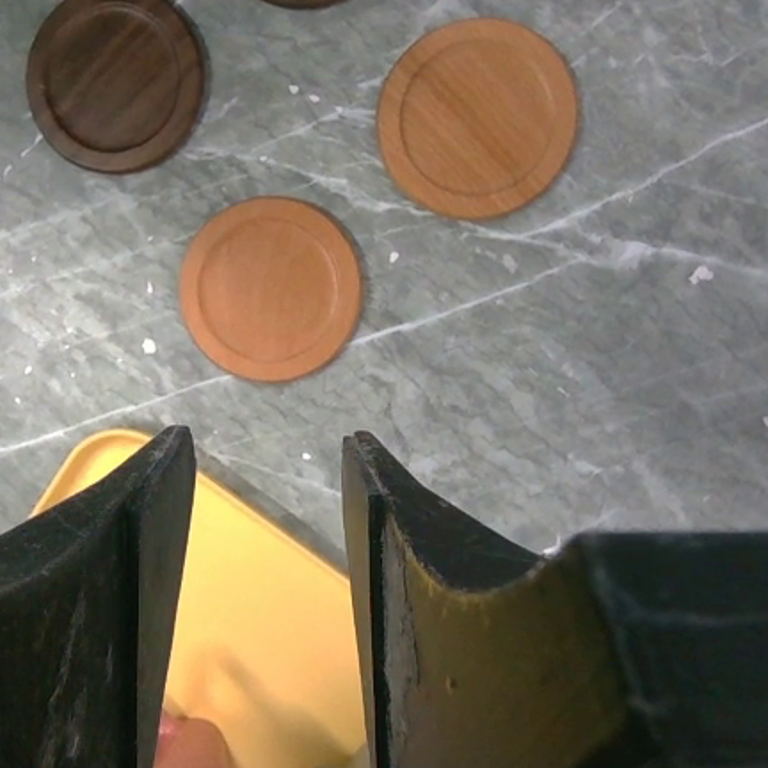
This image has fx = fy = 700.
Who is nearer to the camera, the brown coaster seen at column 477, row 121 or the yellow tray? the brown coaster
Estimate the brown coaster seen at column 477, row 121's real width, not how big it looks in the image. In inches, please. 3.5 inches
